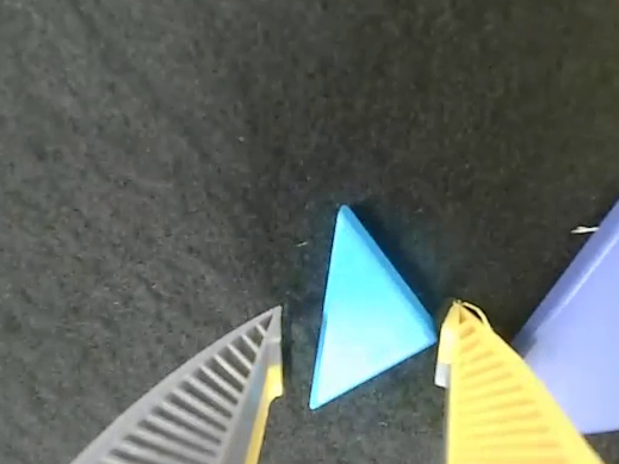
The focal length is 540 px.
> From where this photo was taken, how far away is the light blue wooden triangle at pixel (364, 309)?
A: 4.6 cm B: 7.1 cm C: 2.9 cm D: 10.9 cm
D
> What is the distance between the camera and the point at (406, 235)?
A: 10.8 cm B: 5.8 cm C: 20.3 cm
A
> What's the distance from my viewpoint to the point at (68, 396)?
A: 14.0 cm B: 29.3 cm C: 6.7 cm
A
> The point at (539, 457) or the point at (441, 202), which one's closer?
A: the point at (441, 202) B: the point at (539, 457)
B
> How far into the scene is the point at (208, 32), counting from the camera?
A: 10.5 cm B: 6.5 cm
A
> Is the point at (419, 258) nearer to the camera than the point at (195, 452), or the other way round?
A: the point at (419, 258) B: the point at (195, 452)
B
